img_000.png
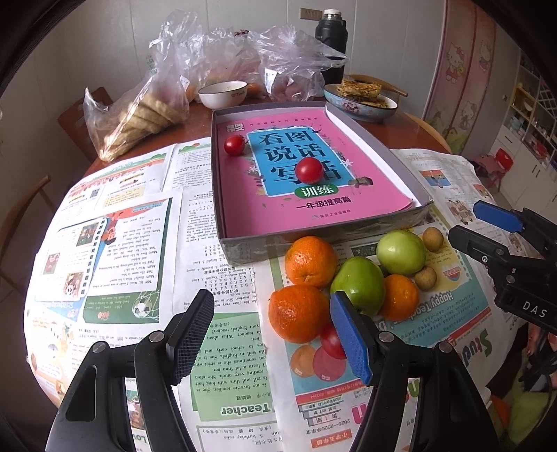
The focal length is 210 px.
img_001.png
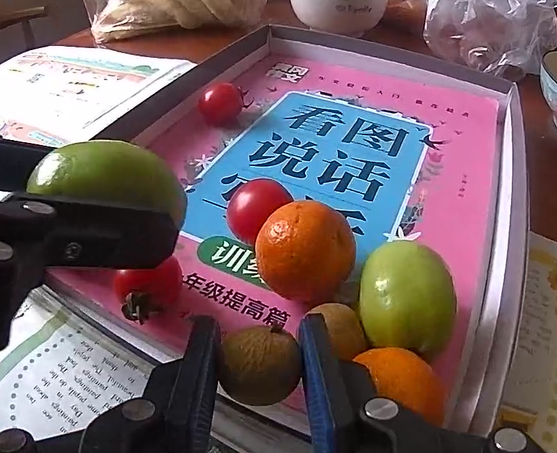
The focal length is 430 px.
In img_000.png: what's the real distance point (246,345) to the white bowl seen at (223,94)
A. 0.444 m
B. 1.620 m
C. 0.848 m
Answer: A. 0.444 m
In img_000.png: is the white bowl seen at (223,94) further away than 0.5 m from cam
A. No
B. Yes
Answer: A. No
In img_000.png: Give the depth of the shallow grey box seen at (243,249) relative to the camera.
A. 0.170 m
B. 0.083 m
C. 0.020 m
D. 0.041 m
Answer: A. 0.170 m
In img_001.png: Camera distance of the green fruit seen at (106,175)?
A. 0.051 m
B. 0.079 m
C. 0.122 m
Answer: C. 0.122 m
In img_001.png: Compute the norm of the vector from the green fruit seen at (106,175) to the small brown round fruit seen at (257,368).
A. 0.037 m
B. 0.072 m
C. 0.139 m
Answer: B. 0.072 m
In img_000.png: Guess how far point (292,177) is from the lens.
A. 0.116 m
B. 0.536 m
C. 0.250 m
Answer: C. 0.250 m
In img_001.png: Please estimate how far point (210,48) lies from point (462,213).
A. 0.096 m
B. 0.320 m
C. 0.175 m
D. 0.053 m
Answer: B. 0.320 m
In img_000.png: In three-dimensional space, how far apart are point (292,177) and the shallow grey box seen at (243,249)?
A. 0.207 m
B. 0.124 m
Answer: B. 0.124 m
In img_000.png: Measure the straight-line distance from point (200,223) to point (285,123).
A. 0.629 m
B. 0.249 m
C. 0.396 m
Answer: B. 0.249 m
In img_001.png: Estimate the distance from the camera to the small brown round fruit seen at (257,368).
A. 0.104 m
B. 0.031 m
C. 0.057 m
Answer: A. 0.104 m
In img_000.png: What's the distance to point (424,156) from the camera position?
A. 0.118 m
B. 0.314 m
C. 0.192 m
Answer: B. 0.314 m
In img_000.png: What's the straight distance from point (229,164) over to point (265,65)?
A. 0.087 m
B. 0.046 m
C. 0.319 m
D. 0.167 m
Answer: C. 0.319 m
